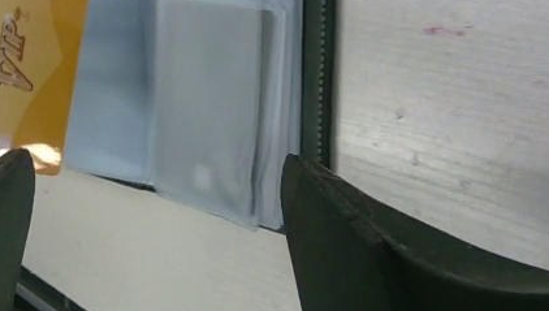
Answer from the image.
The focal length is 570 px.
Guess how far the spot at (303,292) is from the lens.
13.1 cm.

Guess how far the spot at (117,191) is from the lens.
30.2 cm.

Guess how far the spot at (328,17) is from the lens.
21.0 cm.

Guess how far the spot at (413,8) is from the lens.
19.8 cm.

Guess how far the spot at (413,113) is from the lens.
20.6 cm.

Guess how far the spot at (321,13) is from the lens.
21.1 cm.

